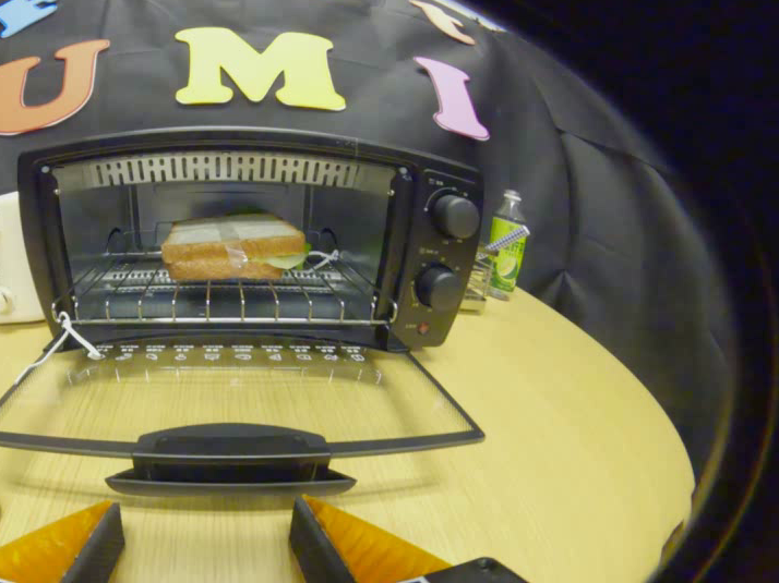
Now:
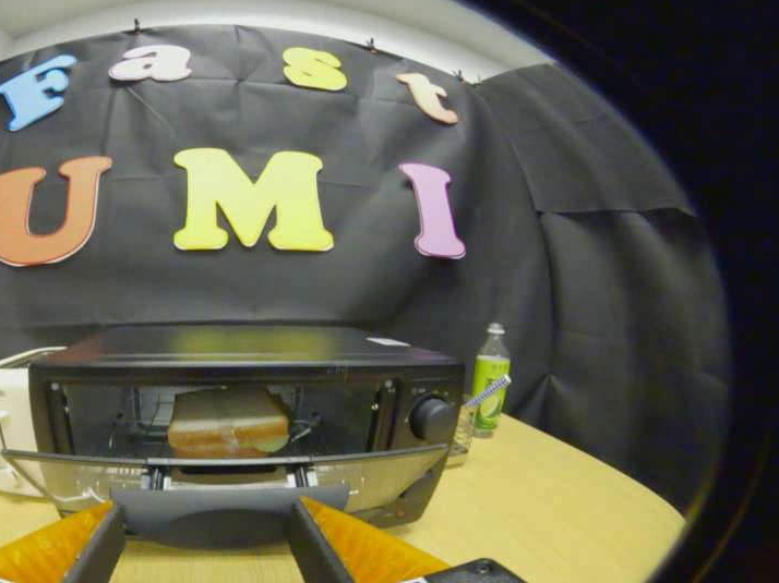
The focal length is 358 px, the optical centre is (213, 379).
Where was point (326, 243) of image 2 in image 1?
[339, 104]
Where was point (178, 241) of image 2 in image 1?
[180, 97]
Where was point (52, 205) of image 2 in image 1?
[48, 81]
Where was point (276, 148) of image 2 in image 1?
[283, 29]
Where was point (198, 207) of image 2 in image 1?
[200, 70]
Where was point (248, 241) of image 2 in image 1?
[254, 97]
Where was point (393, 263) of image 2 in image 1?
[411, 131]
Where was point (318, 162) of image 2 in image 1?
[328, 43]
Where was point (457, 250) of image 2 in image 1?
[480, 132]
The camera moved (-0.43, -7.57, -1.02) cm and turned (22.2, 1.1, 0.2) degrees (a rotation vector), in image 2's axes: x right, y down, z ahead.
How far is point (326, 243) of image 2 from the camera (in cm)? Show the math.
Same point in image 1: (339, 104)
Lens distortion: too large to triangulate
Depth ≈ 74.7 cm
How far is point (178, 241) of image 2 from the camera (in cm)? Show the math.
Same point in image 1: (180, 97)
Lens distortion: too large to triangulate
Depth ≈ 74.0 cm
